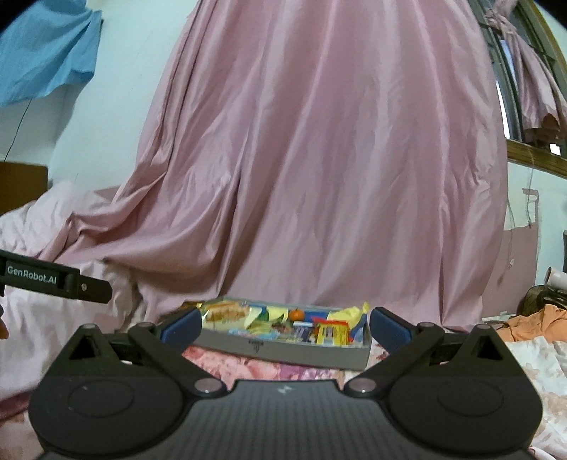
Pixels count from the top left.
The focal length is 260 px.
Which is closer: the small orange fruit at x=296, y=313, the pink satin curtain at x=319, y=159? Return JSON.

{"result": "small orange fruit"}

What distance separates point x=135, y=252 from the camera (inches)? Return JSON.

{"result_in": 17.6}

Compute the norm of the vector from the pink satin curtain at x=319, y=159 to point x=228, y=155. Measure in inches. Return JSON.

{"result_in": 9.3}

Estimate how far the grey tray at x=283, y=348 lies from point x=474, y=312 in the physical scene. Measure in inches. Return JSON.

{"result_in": 23.9}

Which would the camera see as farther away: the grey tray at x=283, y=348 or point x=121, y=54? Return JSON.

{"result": "point x=121, y=54"}

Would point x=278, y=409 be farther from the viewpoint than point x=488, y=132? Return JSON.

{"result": false}

